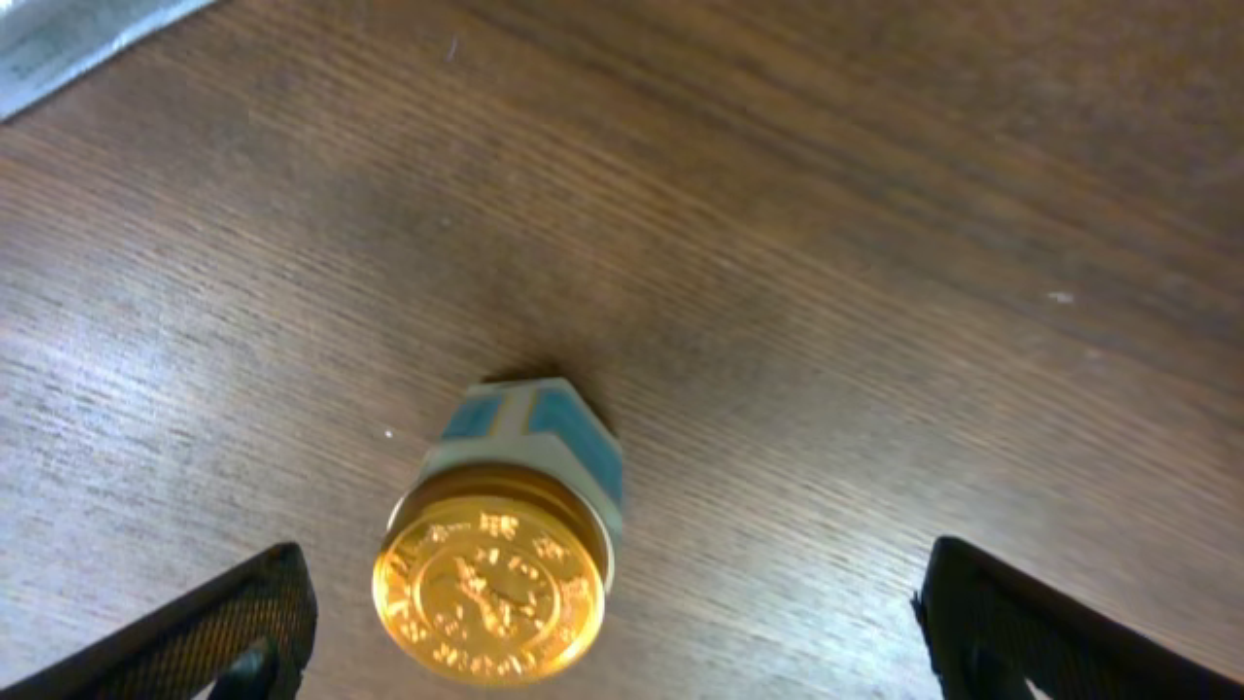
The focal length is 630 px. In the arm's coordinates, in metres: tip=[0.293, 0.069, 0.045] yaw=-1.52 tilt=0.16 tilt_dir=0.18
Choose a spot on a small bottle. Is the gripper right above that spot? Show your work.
Small bottle: pixel (494, 560)
Where the gripper would land: (619, 522)
Offset right in the image: about -0.019 m
Offset up in the image: about 0.000 m
Image right, in the arm's axes = (cos(yaw), sin(yaw)) = (cos(-1.52), sin(-1.52)) = (0.051, -0.999)
Image up, in the arm's axes = (-sin(yaw), cos(yaw)) = (0.999, 0.051)
Move = offset right * image right + offset up * image up = -0.019 * (0.051, -0.999) + 0.000 * (0.999, 0.051) = (-0.001, 0.019) m
Goal = tip + move = (0.293, 0.069) + (-0.001, 0.019) = (0.292, 0.088) m
Length of the move = sqrt((-0.001)^2 + 0.019^2) = 0.019 m
Lined up (within 0.02 m)? 0.019 < 0.02, so yes
